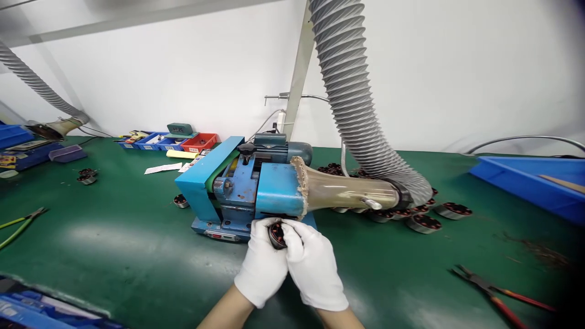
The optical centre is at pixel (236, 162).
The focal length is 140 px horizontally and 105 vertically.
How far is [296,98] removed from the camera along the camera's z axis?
0.522 meters

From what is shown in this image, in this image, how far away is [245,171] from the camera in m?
0.309

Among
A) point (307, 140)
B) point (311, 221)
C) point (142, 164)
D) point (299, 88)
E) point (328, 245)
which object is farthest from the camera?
point (142, 164)

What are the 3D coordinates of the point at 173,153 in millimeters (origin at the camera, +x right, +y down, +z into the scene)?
(-309, -56, 701)

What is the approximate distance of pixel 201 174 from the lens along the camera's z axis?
0.778 feet

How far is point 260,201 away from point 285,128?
0.507 m

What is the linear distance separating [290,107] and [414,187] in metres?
0.471

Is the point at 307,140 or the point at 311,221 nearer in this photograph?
the point at 311,221

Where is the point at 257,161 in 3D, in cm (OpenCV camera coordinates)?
(6.1, -0.2, 40.1)

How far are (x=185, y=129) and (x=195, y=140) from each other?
0.335ft

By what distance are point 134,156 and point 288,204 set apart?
940mm

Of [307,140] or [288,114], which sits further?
[307,140]

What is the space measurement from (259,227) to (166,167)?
1.802 feet

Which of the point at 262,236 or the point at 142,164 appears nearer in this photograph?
the point at 262,236

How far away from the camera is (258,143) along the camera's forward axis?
43.9 centimetres

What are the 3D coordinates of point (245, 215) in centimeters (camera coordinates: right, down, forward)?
(1.9, 14.3, 28.7)

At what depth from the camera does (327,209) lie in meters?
0.403

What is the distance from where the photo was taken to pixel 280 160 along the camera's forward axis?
43.7 cm

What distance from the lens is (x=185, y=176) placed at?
23.6 centimetres

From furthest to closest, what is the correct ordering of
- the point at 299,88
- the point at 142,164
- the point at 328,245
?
the point at 142,164 → the point at 299,88 → the point at 328,245

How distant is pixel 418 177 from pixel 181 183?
438 millimetres

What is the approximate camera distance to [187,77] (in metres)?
0.687

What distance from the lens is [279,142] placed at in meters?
0.428
